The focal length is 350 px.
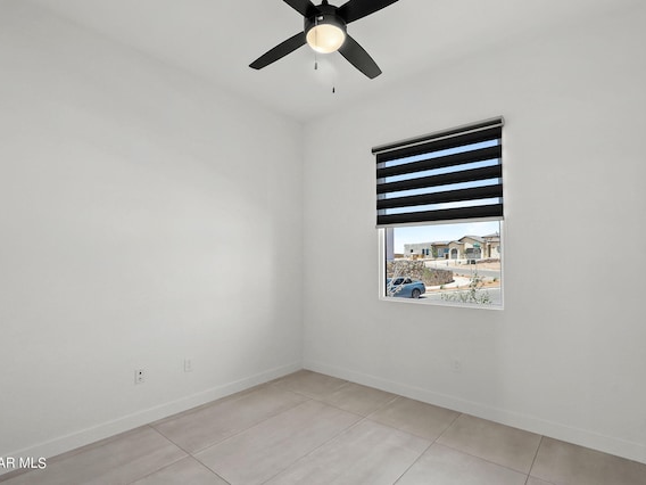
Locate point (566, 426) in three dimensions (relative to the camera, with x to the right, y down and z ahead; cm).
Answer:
(168, 127, 239)

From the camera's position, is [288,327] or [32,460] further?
[288,327]

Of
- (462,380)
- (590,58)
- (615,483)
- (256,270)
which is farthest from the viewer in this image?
(256,270)

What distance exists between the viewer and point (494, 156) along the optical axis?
2776 millimetres

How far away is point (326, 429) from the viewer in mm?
2637

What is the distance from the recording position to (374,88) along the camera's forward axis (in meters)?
3.41

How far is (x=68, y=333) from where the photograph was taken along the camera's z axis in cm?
243

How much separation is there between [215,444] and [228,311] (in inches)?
47.5

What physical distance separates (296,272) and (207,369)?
4.60 ft

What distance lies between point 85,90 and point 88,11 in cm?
50

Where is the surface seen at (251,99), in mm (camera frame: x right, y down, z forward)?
(-732, -1474, 3654)

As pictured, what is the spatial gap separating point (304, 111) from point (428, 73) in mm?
1386

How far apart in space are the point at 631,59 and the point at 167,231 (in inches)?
140

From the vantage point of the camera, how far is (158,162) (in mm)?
2928

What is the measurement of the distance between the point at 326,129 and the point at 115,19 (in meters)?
2.14

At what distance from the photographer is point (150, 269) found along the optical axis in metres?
2.85

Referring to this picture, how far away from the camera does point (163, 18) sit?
2.47m

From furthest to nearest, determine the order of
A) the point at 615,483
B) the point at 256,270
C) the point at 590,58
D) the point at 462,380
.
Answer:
the point at 256,270
the point at 462,380
the point at 590,58
the point at 615,483

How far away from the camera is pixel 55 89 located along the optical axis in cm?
242

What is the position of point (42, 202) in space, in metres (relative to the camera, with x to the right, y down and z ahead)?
(-1.83, -0.26, 2.35)

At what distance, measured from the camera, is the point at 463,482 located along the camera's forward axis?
78.8 inches

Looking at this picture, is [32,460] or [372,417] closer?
[32,460]

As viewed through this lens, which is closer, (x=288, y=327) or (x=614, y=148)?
(x=614, y=148)
